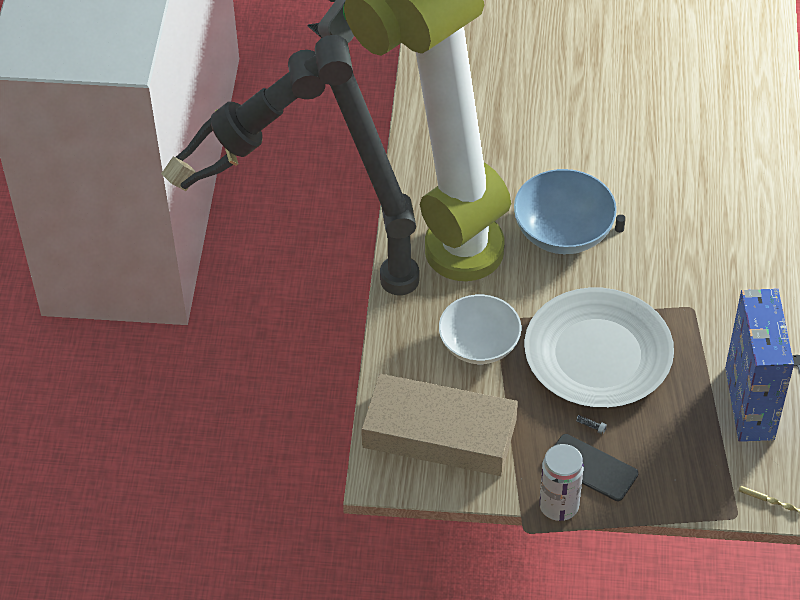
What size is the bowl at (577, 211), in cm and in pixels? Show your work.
Actual size ~ 17.8 cm
Endpoints: (514, 211), (615, 211)
Size in pixels = 615 - 514 = 101 px
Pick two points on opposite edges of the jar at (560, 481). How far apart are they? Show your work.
Actual size ~ 6.4 cm
Endpoints: (541, 480), (581, 484)
Size in pixels = sqrt((581 - 541)**2 + (484 - 480)**2) = 40 px
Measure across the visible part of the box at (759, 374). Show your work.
Actual size ~ 25.7 cm
Endpoints: (756, 289), (762, 440)
Size in pixels = sqrt((762 - 756)**2 + (440 - 289)**2) = 151 px
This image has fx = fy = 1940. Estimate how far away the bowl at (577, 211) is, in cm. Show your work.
Distance from the camera = focal length * actual size / size in pixels = 1940 * 17.8 / 101 = 341.9 cm
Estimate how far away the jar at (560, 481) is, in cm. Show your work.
Distance from the camera = focal length * actual size / size in pixels = 1940 * 6.4 / 40 = 310.4 cm
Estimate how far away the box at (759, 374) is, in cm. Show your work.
Distance from the camera = focal length * actual size / size in pixels = 1940 * 25.7 / 151 = 330.2 cm
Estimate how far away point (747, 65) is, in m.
3.72
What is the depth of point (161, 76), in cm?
367.1
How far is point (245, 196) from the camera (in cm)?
435.5
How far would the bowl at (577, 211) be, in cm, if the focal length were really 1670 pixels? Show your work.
Distance from the camera = focal length * actual size / size in pixels = 1670 * 17.8 / 101 = 294.3 cm
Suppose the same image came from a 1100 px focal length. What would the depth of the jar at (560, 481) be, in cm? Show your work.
Distance from the camera = focal length * actual size / size in pixels = 1100 * 6.4 / 40 = 176.0 cm
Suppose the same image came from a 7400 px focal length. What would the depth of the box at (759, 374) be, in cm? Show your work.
Distance from the camera = focal length * actual size / size in pixels = 7400 * 25.7 / 151 = 1259.5 cm
